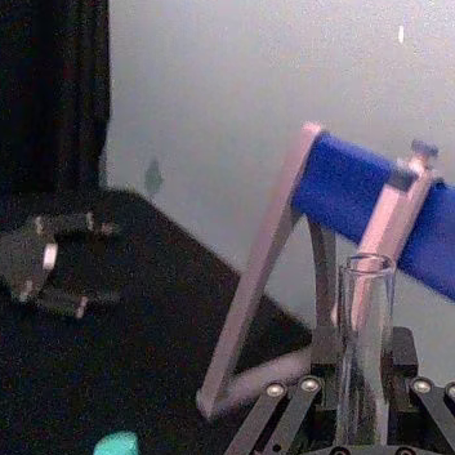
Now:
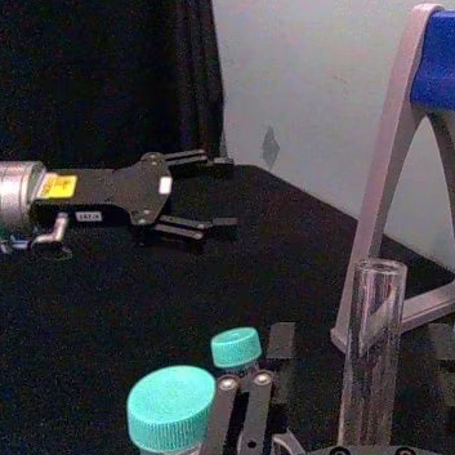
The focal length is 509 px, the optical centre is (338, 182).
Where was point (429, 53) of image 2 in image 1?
[311, 170]
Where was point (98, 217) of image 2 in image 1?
out of view
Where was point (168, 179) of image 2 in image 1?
[52, 248]
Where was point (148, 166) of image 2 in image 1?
[33, 233]
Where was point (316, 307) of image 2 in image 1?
[185, 367]
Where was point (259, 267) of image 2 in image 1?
[132, 319]
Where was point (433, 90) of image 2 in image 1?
[311, 204]
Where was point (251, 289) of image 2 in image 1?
[123, 344]
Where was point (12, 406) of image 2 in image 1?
out of view
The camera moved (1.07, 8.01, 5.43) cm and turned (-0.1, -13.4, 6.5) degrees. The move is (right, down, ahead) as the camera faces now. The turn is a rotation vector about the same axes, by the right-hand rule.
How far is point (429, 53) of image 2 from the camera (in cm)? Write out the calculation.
In image 1: (311, 170)
Lens distortion: small
Without the rotation = (311, 170) rotated by (0.1, 13.4, -6.5) degrees = (430, 165)
Parallax in y = 165 - 53 = 112 px
Pixels from centre = 165 - 182 = -17 px
Depth = (focal length × move down - pixels from centre × move ahead) / parallax = (509 × 8.01 - (-17) × 5.43) / 112 = (4077.09 - (-92.31)) / 112 = 4169.4 / 112 = 37.2 cm
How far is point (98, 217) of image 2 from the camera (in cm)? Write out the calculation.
In image 1: out of view, so can't triangulate
Estimated depth ≈ 38.7 cm
